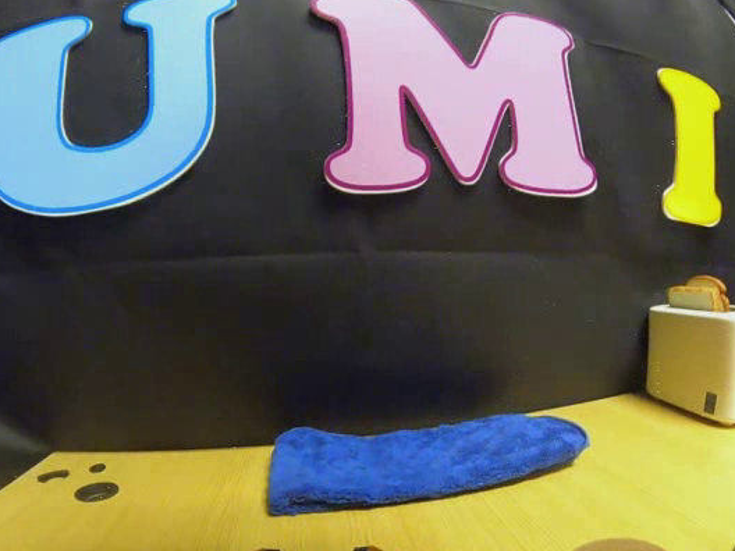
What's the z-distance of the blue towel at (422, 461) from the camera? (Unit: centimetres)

42.8 cm

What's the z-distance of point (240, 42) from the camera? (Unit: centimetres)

41.7 cm

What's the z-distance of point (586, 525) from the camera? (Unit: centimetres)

27.4 cm

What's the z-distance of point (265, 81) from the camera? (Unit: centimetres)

42.8 cm

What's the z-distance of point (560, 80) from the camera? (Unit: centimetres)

48.0 cm

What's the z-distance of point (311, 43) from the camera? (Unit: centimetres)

43.1 cm

